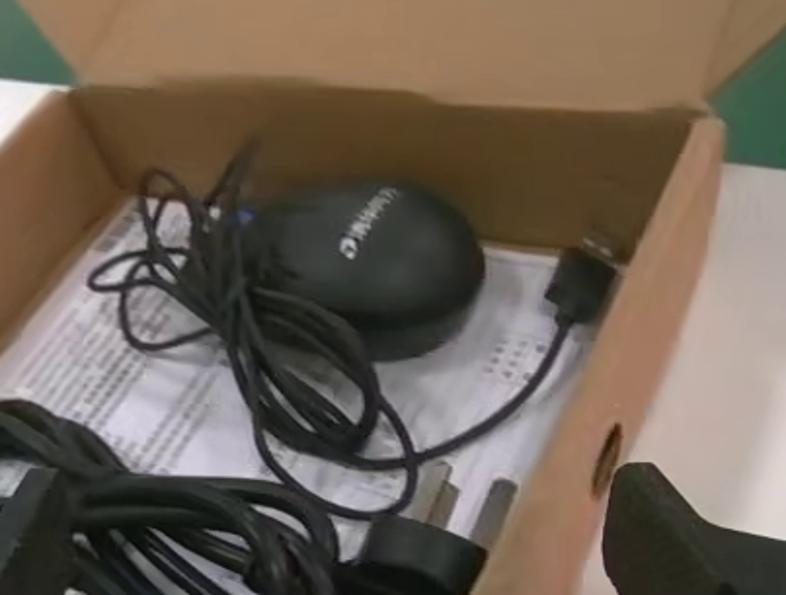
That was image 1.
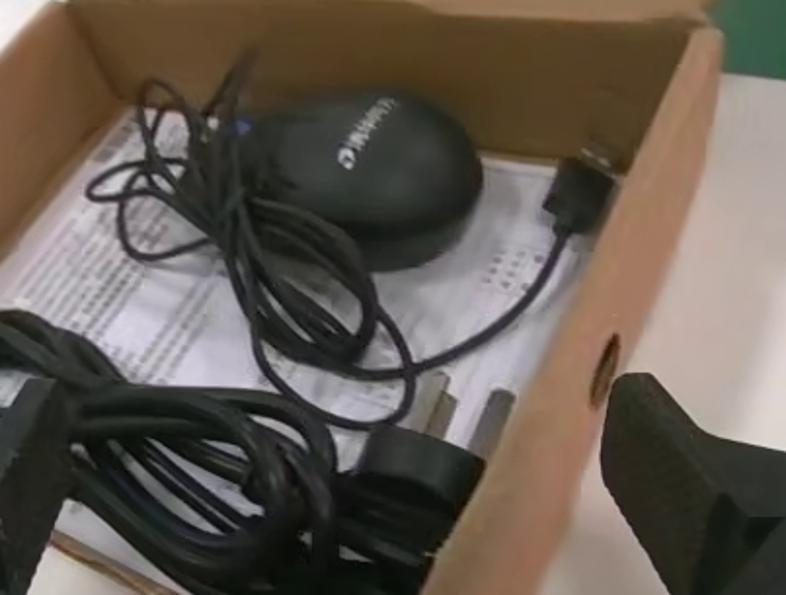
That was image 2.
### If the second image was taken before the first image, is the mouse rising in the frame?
no

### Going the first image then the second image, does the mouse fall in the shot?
no

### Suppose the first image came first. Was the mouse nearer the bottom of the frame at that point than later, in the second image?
yes

